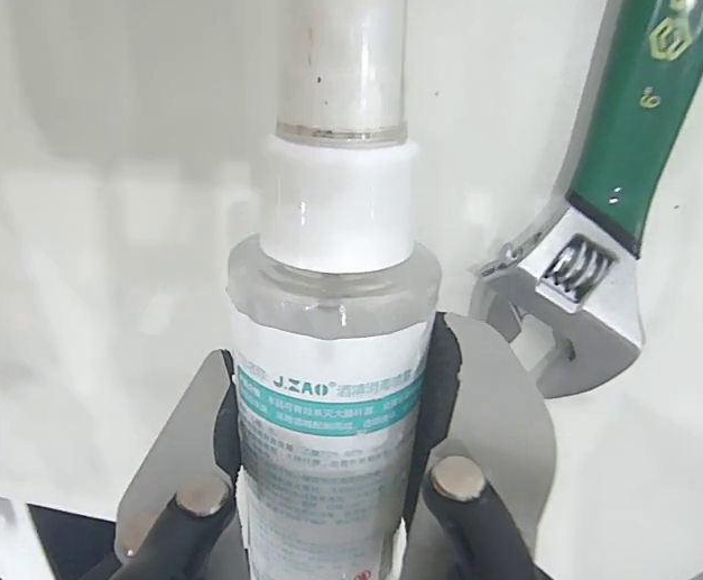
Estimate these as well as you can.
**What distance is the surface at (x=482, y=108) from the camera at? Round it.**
~0.13 meters

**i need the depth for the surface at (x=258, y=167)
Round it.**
~0.14 meters

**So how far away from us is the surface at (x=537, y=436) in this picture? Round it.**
~0.09 meters

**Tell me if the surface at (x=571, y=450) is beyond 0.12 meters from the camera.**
yep

